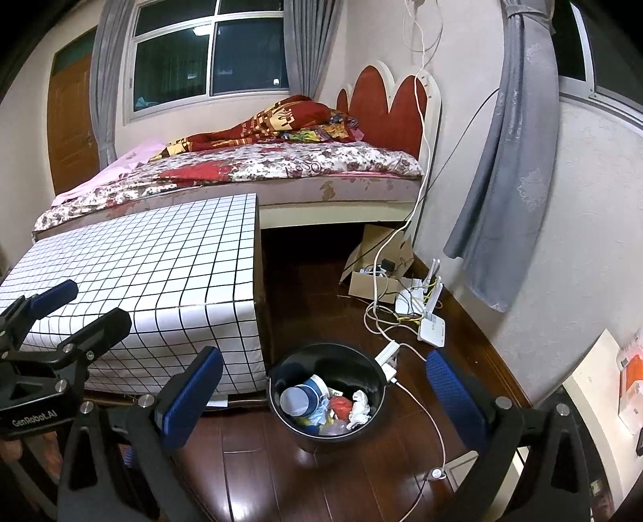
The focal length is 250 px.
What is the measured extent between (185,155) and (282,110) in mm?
770

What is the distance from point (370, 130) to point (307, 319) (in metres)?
1.190

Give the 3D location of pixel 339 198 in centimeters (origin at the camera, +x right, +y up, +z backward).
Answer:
(6.0, 30.4, -93.2)

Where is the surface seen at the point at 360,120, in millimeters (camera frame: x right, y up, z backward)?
(247, 1053, -1414)

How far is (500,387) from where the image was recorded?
644mm

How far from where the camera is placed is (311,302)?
98.9 centimetres

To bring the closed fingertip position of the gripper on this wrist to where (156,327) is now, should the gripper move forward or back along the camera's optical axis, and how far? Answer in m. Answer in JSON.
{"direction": "forward", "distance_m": 0.194}

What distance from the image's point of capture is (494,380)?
67.4cm

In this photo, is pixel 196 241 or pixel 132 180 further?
pixel 132 180

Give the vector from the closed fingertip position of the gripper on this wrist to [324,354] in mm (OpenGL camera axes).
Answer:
(1, -146, -429)

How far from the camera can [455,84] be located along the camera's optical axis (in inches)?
25.73

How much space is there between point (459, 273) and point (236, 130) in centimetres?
171.6

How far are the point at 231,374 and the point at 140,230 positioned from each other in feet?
1.599

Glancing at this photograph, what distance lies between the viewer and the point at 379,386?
472 mm

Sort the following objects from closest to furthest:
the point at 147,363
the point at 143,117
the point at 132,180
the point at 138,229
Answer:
the point at 147,363
the point at 138,229
the point at 132,180
the point at 143,117

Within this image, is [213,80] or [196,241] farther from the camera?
[213,80]

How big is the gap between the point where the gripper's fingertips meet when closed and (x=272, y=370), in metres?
0.393

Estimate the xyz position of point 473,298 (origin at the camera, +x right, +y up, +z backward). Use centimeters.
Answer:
(57.6, -8.6, -82.8)

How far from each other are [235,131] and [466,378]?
1.935 meters

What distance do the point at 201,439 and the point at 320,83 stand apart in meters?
2.525

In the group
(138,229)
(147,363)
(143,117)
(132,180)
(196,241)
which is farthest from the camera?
(143,117)

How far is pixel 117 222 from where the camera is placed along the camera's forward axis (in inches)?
24.26

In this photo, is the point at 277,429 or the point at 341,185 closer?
the point at 277,429

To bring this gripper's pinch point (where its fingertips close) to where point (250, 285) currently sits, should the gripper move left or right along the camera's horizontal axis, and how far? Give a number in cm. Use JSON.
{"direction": "left", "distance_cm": 11.7}

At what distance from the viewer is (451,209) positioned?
34.97 inches

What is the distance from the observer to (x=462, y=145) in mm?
746

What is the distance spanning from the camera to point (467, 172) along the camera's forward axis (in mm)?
759
